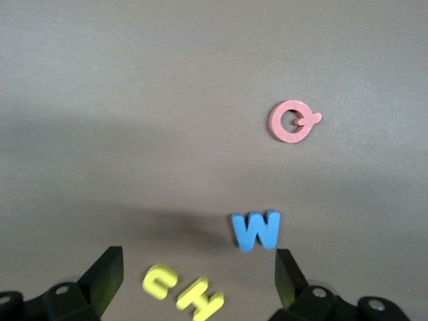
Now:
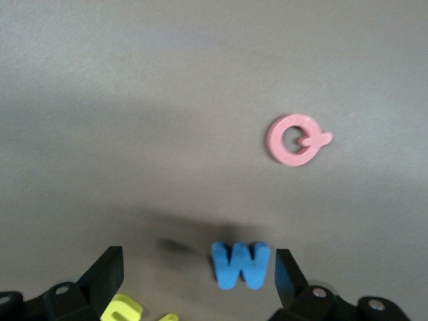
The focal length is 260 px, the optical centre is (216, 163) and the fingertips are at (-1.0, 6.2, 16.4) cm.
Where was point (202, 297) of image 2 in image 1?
[226, 259]
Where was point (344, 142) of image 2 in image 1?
[332, 119]
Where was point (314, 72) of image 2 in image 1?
[302, 64]
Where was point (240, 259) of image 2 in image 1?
[256, 225]
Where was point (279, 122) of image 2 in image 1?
[278, 108]
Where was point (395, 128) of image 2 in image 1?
[373, 105]
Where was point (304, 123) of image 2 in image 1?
[298, 107]
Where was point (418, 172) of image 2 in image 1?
[396, 139]
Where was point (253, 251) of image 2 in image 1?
[265, 216]
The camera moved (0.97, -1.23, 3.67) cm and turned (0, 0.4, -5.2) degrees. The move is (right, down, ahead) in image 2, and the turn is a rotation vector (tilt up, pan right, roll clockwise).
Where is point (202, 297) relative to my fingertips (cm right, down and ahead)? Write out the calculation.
Match in image 1: (226, 259)
Lens distortion: small
With the camera's turn undone = (226, 259) rotated by (0, -0.4, 5.2) degrees = (215, 259)
Parallax in y = 259 - 297 = -38 px
Pixels from centre = 259 - 163 = 96 px
Depth = (focal length · move down - pixels from centre · move ahead) / parallax = (260 · (-1.23) - 96 · 3.67) / (-38) = (-319.8 - 352.32) / (-38) = -672.12 / (-38) = 17.7 cm
Right of the camera = (x - centre x) · depth / focal length = (202 - 216) · 17.7 / 260 = -1.0 cm
Down from the camera = (y - centre y) · depth / focal length = (297 - 163) · 17.7 / 260 = 9.1 cm
Offset = (right, down, depth) - fingertips = (-1.0, 9.1, 17.7) - (-1.0, 6.2, 16.4) = (0.0, 2.9, 1.3) cm
If I closed now, would that point be between the fingertips? no
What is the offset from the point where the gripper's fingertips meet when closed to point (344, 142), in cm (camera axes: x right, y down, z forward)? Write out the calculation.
Match in image 1: (332, 119)
Lens distortion: small
With the camera's turn undone = (332, 119) rotated by (0, -0.4, 5.2) degrees = (333, 130)
Parallax in y = 130 - 142 = -12 px
Pixels from centre = 130 - 163 = -33 px
Depth = (focal length · move down - pixels from centre · move ahead) / parallax = (260 · (-1.23) - (-33) · 3.67) / (-12) = (-319.8 - (-121.11)) / (-12) = -198.69 / (-12) = 16.6 cm
Right of the camera = (x - centre x) · depth / focal length = (344 - 216) · 16.6 / 260 = 8.2 cm
Down from the camera = (y - centre y) · depth / focal length = (142 - 163) · 16.6 / 260 = -1.3 cm
Offset = (right, down, depth) - fingertips = (8.2, -1.3, 16.6) - (-1.0, 6.2, 16.4) = (9.2, -7.5, 0.2) cm
If I closed now, would that point be between the fingertips? no
